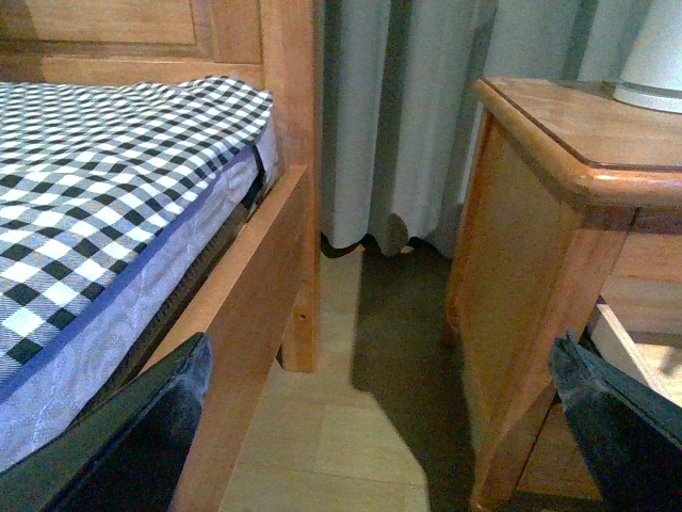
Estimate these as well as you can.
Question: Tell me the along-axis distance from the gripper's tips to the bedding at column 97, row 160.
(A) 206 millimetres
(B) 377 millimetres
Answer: (A)

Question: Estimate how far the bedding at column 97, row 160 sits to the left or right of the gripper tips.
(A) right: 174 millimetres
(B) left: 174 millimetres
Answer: (B)

